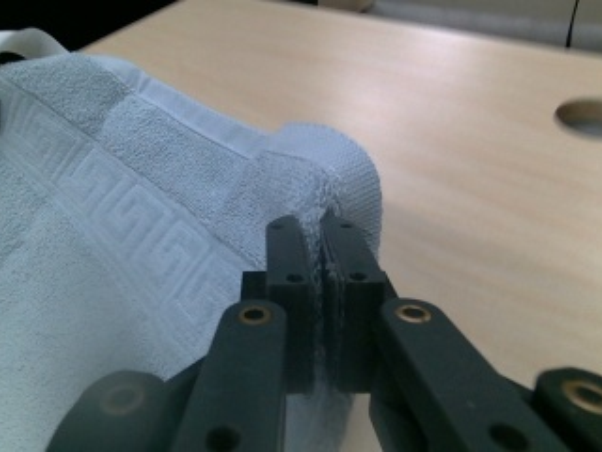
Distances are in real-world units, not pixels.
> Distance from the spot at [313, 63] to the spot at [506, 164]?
8.3 inches
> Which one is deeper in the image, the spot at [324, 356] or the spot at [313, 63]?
the spot at [313, 63]
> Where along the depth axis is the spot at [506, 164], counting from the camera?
10.7 inches
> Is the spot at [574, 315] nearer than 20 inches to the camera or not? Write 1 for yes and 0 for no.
1
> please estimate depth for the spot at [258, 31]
18.5 inches
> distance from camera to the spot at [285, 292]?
3.1 inches
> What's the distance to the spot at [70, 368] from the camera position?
7.3 inches
